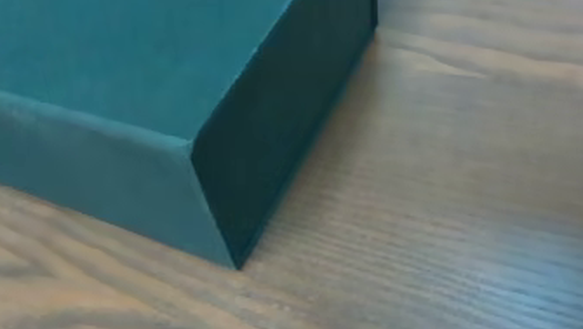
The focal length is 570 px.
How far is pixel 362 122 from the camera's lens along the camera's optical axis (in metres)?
0.298

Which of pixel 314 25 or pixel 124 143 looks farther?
pixel 314 25

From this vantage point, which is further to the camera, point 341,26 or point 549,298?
point 341,26

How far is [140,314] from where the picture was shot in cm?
24.2

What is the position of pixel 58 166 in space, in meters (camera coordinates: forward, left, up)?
(0.249, 0.105, -0.001)

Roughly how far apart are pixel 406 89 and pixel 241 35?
118 millimetres

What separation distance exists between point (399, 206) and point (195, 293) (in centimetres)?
10.0

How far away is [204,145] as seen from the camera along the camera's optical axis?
198 mm

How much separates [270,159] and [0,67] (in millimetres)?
123

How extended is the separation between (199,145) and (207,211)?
33 millimetres

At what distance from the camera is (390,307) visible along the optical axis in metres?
0.228

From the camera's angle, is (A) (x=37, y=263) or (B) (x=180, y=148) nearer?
(B) (x=180, y=148)

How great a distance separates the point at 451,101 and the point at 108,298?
195mm

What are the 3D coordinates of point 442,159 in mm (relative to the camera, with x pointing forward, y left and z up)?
(274, -72, 2)

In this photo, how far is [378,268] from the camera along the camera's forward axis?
241 millimetres

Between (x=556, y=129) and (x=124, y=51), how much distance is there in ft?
0.661

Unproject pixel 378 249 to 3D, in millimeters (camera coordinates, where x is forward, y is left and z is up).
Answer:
(246, -37, -37)

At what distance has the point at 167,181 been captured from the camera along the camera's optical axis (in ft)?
0.704

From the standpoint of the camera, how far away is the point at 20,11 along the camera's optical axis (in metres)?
0.264

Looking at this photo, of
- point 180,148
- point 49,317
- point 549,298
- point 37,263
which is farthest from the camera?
point 37,263

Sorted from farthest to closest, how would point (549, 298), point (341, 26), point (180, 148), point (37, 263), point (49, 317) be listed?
point (341, 26), point (37, 263), point (49, 317), point (549, 298), point (180, 148)

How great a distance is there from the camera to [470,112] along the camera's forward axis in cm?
29.1

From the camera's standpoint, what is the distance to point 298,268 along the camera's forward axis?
0.246 m
